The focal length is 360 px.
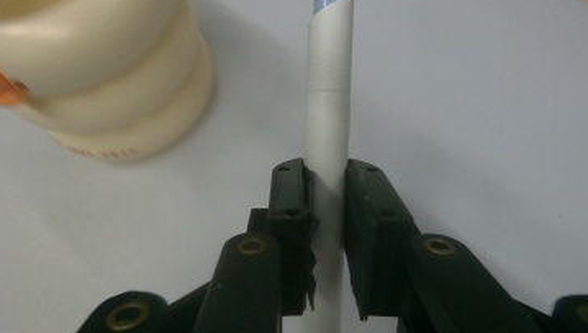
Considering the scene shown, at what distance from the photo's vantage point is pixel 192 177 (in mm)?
202

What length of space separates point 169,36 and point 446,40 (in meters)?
0.173

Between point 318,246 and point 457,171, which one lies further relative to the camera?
point 457,171

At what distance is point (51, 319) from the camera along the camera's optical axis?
0.576 ft

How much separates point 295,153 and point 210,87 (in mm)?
63

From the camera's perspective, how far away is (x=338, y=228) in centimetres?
9.4

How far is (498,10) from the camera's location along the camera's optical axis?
0.241 m

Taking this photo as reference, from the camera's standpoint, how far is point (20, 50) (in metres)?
0.120

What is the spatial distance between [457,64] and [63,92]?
21.5 centimetres

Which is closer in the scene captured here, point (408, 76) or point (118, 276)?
point (118, 276)

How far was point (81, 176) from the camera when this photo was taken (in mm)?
204

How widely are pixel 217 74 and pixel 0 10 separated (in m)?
0.109

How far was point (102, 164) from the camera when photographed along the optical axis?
206mm

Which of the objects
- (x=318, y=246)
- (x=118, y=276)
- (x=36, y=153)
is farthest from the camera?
(x=36, y=153)

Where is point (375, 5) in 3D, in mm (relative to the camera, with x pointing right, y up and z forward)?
(56, 110, 245)

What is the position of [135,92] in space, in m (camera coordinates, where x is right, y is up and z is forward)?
(-0.070, 0.033, 0.156)

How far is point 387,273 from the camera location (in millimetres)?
73
